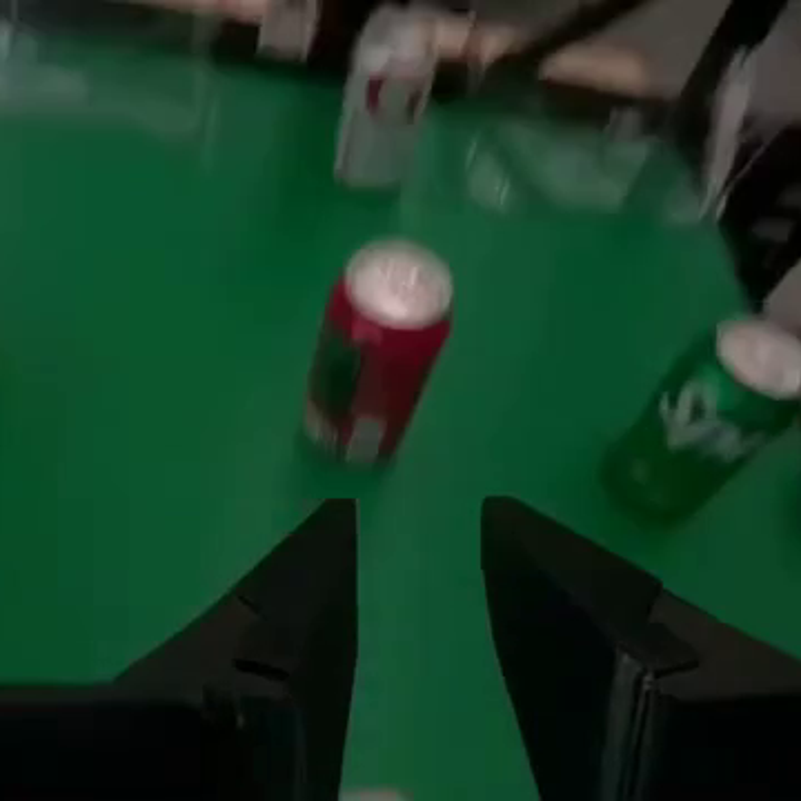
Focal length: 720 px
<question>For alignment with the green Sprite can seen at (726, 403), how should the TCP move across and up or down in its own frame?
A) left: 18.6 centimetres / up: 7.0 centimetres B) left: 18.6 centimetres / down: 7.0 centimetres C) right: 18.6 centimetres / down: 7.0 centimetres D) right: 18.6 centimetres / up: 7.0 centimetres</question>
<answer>C)</answer>
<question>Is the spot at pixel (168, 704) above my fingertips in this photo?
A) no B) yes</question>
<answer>A)</answer>
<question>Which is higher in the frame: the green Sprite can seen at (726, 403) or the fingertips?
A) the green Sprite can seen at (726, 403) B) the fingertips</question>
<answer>A)</answer>
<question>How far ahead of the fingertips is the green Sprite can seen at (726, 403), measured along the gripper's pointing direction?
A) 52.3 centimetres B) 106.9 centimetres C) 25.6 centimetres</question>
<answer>C)</answer>
